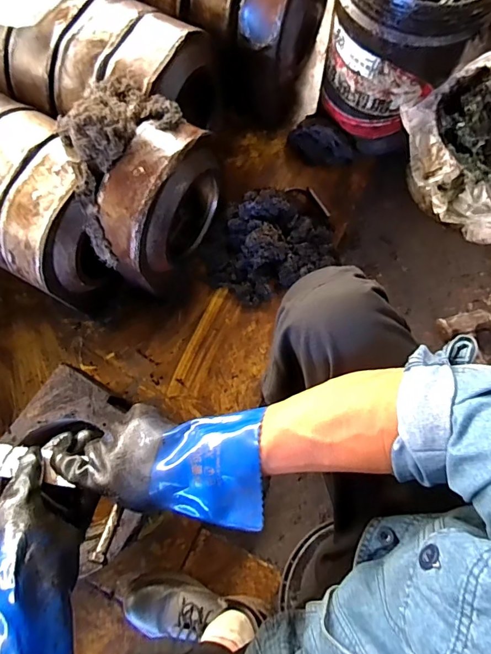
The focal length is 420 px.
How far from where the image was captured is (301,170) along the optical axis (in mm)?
1002

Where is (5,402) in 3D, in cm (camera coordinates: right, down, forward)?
(-50.8, 16.1, 88.4)

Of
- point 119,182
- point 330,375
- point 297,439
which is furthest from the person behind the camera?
point 119,182

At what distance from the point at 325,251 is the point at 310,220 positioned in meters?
0.075

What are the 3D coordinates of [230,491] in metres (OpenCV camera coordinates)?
(-0.014, 0.156, 0.396)

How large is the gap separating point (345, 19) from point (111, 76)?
1.421 feet

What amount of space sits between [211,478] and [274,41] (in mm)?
840

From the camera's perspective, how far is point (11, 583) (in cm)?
35.9

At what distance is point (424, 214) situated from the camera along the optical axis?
3.236 ft

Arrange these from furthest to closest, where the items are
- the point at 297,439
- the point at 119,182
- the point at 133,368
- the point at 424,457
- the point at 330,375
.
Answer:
the point at 133,368 → the point at 119,182 → the point at 330,375 → the point at 297,439 → the point at 424,457

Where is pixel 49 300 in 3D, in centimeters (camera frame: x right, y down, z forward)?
(-45.1, -6.1, 95.9)

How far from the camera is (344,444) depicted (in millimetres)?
376

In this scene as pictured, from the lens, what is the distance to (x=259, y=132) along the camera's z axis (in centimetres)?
103.9

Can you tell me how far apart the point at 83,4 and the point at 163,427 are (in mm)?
805

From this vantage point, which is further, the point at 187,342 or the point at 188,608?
the point at 187,342

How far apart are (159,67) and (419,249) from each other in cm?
65.4

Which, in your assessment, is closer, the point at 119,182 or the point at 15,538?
the point at 15,538

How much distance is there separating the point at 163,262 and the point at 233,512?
1.607 feet

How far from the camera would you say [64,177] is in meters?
0.669

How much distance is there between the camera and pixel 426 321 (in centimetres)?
90.2

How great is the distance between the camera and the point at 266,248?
885mm

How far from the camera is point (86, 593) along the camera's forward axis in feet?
2.542

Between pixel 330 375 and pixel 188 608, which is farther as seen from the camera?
pixel 188 608
